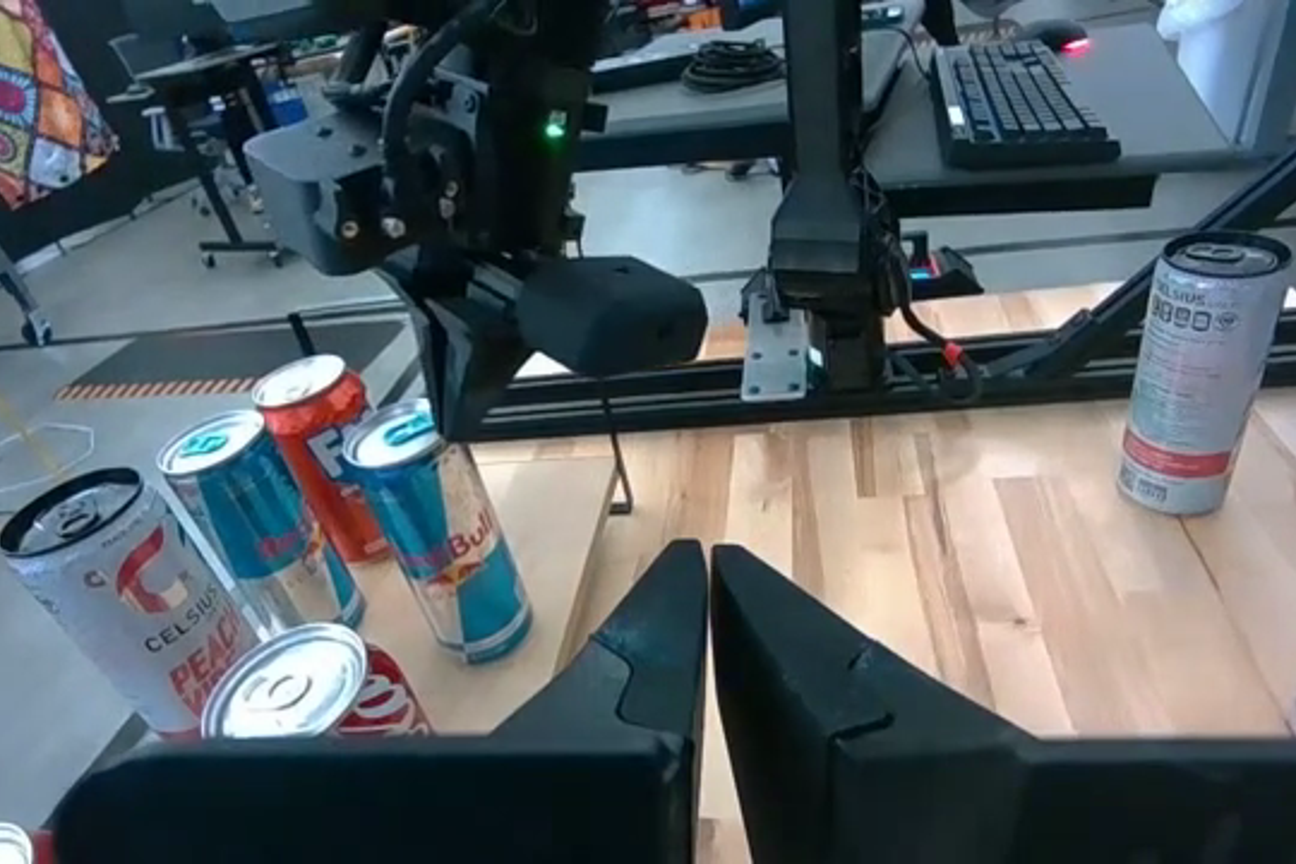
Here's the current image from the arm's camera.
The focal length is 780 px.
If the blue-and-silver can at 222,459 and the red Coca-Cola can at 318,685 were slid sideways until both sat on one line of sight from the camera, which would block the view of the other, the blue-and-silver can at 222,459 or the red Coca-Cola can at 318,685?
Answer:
the red Coca-Cola can
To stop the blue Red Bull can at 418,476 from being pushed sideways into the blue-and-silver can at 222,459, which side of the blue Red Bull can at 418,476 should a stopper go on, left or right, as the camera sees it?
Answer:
left
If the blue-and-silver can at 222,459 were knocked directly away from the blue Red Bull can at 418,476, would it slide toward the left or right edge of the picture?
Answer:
left
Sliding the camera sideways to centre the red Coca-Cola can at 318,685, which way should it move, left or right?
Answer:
left
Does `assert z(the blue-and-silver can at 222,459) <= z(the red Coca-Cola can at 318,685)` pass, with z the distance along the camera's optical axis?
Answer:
no
